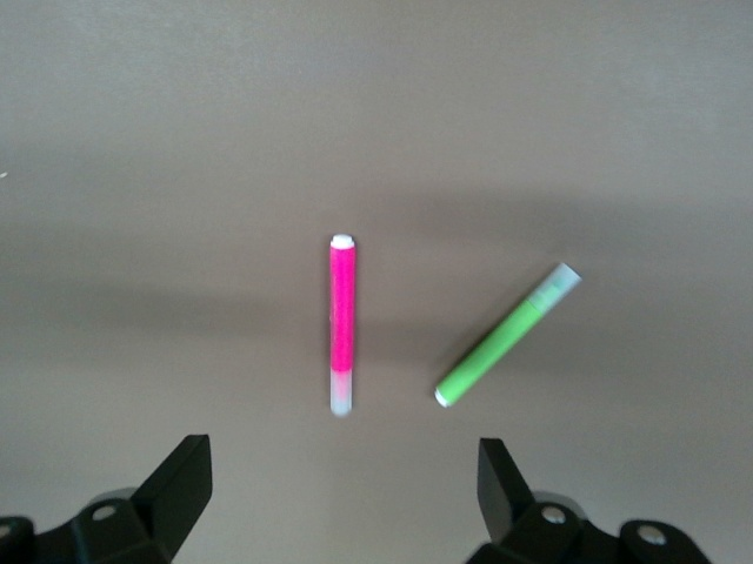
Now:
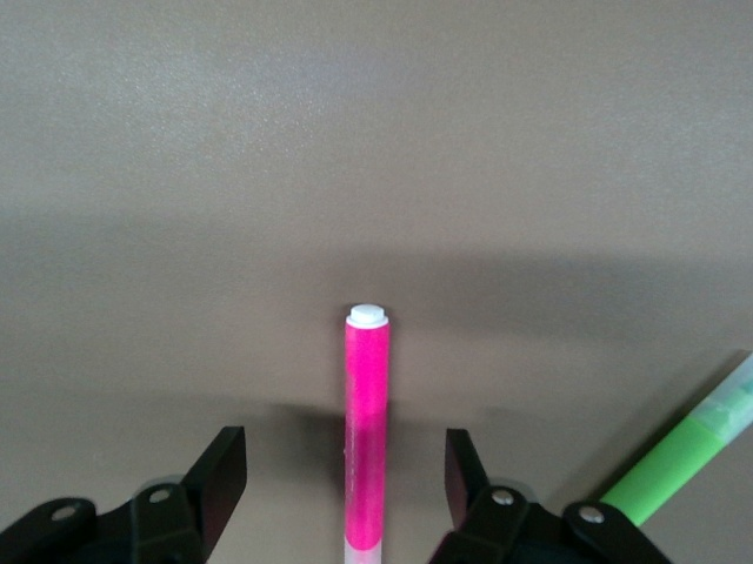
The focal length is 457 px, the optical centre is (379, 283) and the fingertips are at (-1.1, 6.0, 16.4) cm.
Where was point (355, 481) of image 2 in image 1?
[336, 336]
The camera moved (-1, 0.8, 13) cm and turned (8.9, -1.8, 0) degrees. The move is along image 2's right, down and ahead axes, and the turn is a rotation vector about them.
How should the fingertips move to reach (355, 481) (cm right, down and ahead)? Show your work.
Match in image 1: (336, 336)
Lens distortion: small
Without the rotation = (336, 336) rotated by (-8.9, 1.8, 0) degrees = (349, 410)
Disparity in y = 410 − 481 = -71 px
Pixels from centre = 410 − 283 = 127 px
Depth = (focal length × move down − pixels from centre × move ahead) ÷ disparity = (457 × 0.8 − 127 × 13) ÷ (-71) = (365.6 − 1651) ÷ (-71) = -1285.4 ÷ (-71) = 18.1 cm
Right of the camera = (x − centre x) × depth ÷ focal length = (355 − 379) × 18.1 ÷ 457 = -1.0 cm
Down from the camera = (y − centre y) × depth ÷ focal length = (481 − 283) × 18.1 ÷ 457 = 7.8 cm
Offset = (right, down, depth) − fingertips = (-1.0, 7.8, 18.1) − (-1.1, 6.0, 16.4) = (0.1, 1.8, 1.7) cm
If I closed now, would that point be between the fingertips? no
